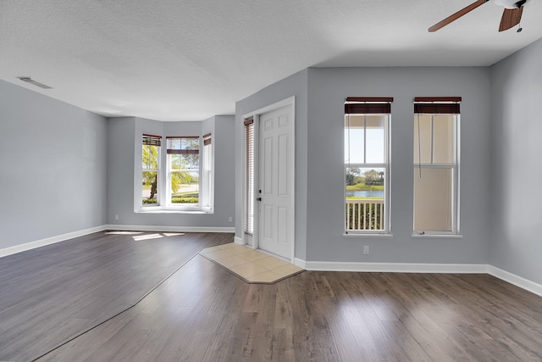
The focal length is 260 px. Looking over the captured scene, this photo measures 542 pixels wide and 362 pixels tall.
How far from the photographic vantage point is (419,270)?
3.49 metres

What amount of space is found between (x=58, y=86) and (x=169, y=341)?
14.7 ft

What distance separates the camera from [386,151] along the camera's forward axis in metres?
3.62

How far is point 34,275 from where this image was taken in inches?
130

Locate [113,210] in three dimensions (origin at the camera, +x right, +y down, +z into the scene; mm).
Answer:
(-3784, 714, 6246)

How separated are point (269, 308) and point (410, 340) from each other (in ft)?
3.95

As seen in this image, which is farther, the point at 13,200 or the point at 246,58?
the point at 13,200

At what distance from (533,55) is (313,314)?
12.4 ft

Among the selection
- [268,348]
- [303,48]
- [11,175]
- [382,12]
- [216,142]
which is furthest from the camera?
[216,142]

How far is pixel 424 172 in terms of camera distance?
3625 mm

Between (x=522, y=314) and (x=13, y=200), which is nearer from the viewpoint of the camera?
(x=522, y=314)

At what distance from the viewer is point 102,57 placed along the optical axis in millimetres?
3230

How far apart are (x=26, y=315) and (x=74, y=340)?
78 cm

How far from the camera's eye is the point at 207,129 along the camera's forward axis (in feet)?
20.8

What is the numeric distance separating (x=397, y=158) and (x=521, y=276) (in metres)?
1.94

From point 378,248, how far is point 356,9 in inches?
111

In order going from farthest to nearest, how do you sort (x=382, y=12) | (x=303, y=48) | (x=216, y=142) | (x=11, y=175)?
(x=216, y=142), (x=11, y=175), (x=303, y=48), (x=382, y=12)

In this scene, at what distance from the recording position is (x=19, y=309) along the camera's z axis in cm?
246

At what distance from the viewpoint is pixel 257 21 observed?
253cm

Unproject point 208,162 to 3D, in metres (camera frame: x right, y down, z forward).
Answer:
(-1.55, -0.46, 6.44)

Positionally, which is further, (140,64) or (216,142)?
(216,142)

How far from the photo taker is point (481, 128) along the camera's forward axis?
3.50m

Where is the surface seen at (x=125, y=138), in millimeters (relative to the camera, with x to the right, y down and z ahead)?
(-3485, -1016, 6223)
